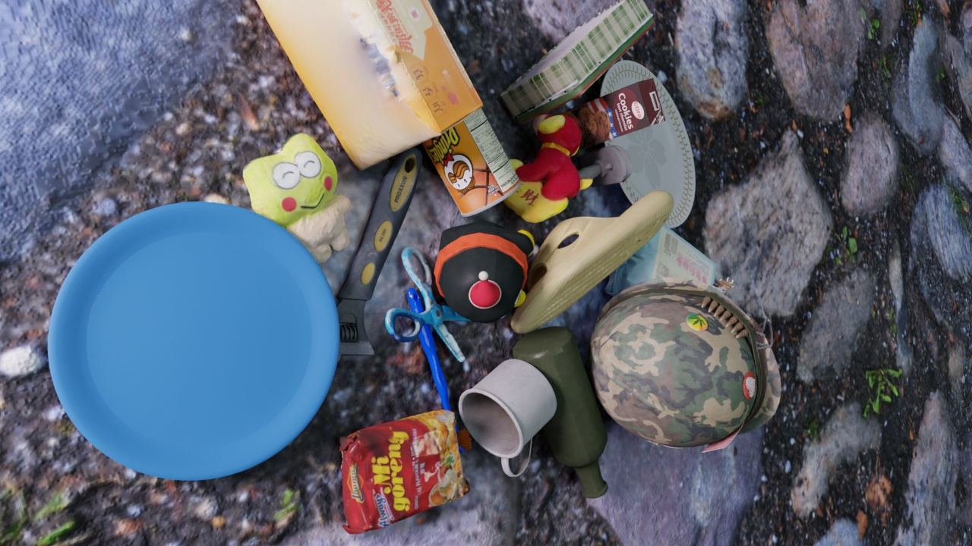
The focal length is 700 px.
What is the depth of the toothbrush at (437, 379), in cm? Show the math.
Edges: (409, 288), (466, 450)
True size across the view ≈ 17.9 cm
Size in the image = √((466 − 409)² + (450 − 288)²) = 172 px
Distance = focal length × true size / size in the image = 700 × 17.9 / 172 = 72.8 cm
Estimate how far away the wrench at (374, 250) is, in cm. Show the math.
Edges: (399, 155), (346, 354)
True size across the view ≈ 20.2 cm
Size in the image = √((399 − 346)² + (354 − 155)²) = 206 px
Distance = focal length × true size / size in the image = 700 × 20.2 / 206 = 68.6 cm
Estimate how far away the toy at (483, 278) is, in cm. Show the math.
Edges: (482, 221), (482, 323)
True size across the view ≈ 10.5 cm
Size in the image = 323 − 221 = 102 px
Distance = focal length × true size / size in the image = 700 × 10.5 / 102 = 72.1 cm
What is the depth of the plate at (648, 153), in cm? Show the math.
Edges: (628, 60), (672, 228)
True size across the view ≈ 24.3 cm
Size in the image = √((672 − 628)² + (228 − 60)²) = 174 px
Distance = focal length × true size / size in the image = 700 × 24.3 / 174 = 97.8 cm
